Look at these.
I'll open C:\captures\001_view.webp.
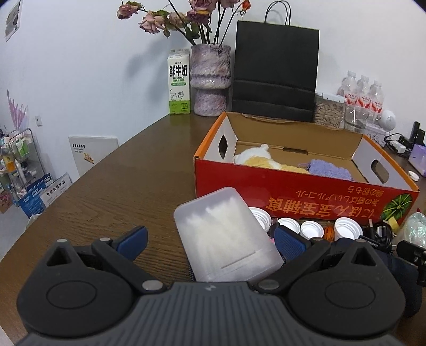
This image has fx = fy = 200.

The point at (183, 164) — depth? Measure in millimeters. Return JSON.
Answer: {"answer_mm": 364}
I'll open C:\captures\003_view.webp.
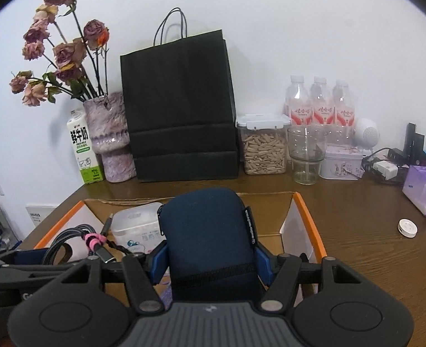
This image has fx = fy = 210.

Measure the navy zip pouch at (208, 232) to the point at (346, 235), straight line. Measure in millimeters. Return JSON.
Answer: {"answer_mm": 246}
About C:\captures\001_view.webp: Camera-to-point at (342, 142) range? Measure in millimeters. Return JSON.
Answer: {"answer_mm": 378}
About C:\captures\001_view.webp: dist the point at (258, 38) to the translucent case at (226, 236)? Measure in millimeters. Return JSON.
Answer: {"answer_mm": 585}
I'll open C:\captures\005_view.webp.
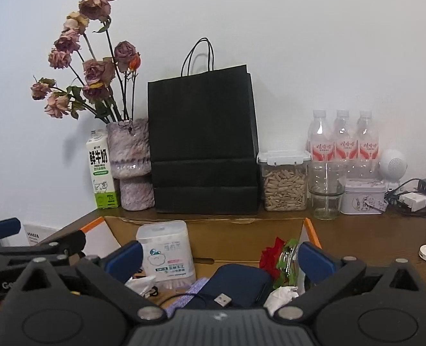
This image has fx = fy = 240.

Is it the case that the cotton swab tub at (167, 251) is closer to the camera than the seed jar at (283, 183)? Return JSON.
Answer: {"answer": true}
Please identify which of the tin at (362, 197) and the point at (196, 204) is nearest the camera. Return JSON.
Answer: {"answer": "tin at (362, 197)"}
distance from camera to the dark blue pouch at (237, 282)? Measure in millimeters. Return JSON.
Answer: {"answer_mm": 237}
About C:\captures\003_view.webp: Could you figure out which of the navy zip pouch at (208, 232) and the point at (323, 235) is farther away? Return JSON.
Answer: {"answer": "point at (323, 235)"}
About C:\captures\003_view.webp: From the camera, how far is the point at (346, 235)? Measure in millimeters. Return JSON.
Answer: {"answer_mm": 257}
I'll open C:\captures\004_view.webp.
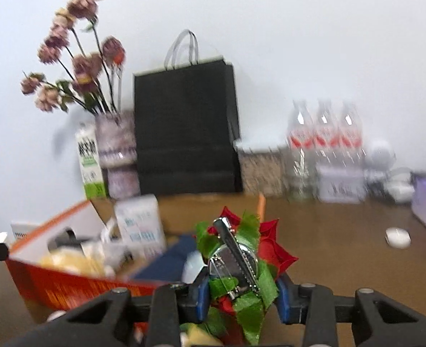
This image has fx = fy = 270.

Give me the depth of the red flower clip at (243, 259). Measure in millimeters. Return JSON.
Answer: {"answer_mm": 114}
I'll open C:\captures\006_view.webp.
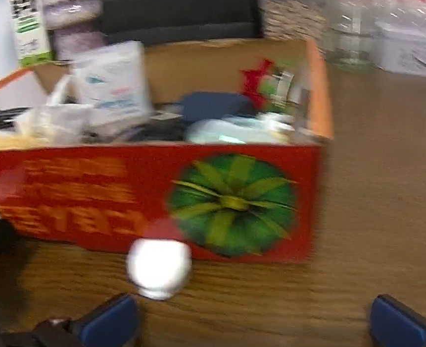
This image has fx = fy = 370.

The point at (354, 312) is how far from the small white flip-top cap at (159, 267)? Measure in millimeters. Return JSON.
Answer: {"answer_mm": 97}
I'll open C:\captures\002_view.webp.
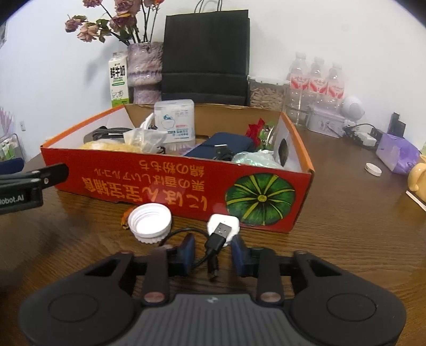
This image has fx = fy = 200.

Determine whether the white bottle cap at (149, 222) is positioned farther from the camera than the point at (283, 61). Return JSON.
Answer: {"answer": false}
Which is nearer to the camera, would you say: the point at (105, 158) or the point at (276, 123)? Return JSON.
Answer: {"answer": "point at (105, 158)"}
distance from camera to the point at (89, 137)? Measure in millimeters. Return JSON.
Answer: {"answer_mm": 282}
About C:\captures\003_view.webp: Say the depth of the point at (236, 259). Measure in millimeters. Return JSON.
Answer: {"answer_mm": 118}
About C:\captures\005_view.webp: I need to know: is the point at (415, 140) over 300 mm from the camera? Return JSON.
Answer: {"answer": true}
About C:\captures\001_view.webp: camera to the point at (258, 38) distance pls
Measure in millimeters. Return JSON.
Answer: {"answer_mm": 478}
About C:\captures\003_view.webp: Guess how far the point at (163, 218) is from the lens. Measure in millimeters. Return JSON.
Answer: {"answer_mm": 140}
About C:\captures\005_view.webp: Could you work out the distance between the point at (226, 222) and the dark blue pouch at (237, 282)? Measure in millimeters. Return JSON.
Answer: {"answer_mm": 106}
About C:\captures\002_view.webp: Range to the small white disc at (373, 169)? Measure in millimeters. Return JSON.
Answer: {"answer_mm": 309}
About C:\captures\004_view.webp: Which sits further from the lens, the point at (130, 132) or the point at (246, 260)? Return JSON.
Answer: {"answer": "point at (130, 132)"}
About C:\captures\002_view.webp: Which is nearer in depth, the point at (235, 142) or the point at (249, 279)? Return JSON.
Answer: {"answer": "point at (249, 279)"}
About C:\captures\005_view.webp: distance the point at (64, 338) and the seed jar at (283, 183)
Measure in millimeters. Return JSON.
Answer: {"answer_mm": 511}
